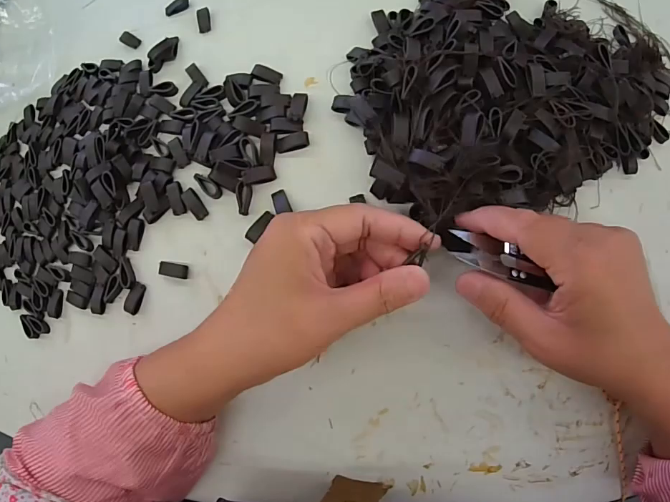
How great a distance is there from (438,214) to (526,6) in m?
0.197

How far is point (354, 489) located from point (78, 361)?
222 mm

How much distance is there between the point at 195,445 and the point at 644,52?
413 millimetres

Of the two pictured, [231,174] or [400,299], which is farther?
[231,174]

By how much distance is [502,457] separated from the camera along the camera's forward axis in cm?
25.4

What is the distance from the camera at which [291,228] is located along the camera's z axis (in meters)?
0.214

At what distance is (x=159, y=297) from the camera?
0.963ft

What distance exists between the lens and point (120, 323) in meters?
0.294

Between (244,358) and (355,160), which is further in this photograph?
(355,160)

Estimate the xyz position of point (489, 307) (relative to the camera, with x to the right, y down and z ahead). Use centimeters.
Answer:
(8.0, 3.1, 22.0)

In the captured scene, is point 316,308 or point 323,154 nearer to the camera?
point 316,308

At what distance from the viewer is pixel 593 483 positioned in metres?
0.242

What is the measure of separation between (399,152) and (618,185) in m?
0.166

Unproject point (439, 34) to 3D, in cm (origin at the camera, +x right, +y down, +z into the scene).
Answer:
(7.0, -14.7, 26.7)

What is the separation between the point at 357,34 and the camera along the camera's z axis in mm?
298

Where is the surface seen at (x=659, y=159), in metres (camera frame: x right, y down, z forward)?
(0.249, -0.064, 0.264)

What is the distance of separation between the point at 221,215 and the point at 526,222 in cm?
19.6

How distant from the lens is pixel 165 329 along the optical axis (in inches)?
11.45

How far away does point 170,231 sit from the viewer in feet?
0.973

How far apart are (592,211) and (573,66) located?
0.101 meters

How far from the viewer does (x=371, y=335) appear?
0.275 metres
